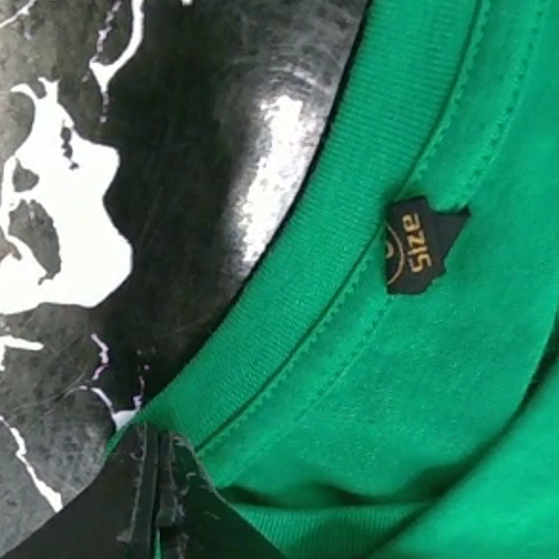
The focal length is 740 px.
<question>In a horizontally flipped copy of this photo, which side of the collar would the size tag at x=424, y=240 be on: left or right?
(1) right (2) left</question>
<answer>2</answer>
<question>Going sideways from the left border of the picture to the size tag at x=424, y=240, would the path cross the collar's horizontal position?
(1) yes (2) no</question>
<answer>1</answer>
